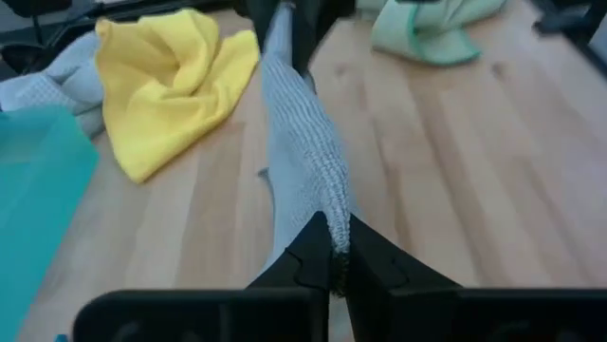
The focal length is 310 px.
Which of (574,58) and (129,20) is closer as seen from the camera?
(574,58)

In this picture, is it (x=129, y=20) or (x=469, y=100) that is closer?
(x=469, y=100)

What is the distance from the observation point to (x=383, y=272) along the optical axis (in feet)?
0.212

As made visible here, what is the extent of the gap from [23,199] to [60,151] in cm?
6.2

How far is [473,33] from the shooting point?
385 millimetres

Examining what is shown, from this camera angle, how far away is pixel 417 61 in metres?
0.369

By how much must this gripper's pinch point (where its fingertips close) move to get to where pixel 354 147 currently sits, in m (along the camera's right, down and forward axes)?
(0.038, -0.045, 0.197)

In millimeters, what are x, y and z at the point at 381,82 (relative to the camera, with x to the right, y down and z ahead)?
(88, -107, 358)

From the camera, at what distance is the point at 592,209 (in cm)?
23.4

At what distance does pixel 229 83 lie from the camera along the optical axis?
0.388m

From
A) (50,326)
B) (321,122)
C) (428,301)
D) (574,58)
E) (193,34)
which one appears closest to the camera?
(428,301)

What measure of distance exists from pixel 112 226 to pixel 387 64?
353 mm

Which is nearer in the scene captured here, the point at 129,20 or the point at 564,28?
the point at 564,28

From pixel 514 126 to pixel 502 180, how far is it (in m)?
0.067

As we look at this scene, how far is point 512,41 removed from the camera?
1.193 feet

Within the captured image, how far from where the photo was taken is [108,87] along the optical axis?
37.9 centimetres

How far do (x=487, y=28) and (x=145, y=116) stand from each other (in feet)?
1.443

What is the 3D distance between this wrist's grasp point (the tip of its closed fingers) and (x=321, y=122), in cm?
4.0

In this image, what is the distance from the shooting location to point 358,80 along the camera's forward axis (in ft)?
1.200

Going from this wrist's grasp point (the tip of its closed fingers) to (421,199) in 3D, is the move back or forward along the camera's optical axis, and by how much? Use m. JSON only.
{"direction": "forward", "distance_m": 0.153}

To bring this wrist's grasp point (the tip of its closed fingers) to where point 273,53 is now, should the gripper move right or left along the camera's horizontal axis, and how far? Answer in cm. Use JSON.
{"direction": "left", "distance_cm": 2.5}

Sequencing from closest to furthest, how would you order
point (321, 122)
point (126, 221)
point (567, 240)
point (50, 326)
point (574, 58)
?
point (321, 122)
point (567, 240)
point (50, 326)
point (126, 221)
point (574, 58)

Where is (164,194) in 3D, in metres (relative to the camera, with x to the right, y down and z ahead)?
(-0.144, 0.020, 0.311)

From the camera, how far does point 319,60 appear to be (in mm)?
400

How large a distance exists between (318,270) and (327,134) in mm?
59

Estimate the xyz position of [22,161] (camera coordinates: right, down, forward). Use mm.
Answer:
(-347, -15, 371)

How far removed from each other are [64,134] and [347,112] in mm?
295
